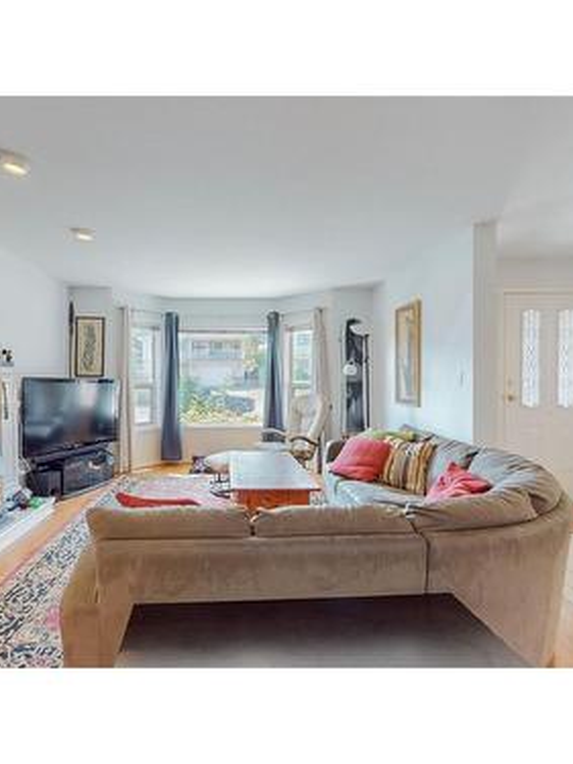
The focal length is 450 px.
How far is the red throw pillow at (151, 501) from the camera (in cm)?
175.1
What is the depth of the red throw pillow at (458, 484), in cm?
231.1
